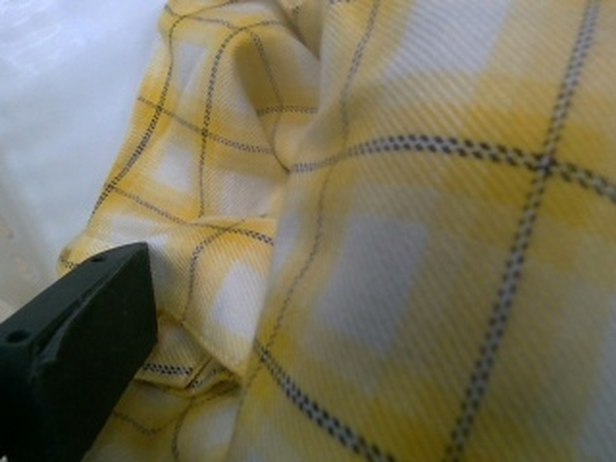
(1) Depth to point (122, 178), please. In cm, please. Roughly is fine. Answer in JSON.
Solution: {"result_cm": 13}
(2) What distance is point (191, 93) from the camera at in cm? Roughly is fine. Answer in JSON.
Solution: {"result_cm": 11}
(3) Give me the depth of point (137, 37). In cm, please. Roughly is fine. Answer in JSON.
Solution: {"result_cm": 15}
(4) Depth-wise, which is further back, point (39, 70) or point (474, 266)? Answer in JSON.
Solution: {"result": "point (39, 70)"}
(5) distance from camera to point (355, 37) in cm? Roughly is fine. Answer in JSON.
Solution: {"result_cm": 6}
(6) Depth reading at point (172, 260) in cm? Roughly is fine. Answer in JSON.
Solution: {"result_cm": 9}
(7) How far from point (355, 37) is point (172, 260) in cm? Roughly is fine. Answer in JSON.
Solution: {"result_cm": 6}
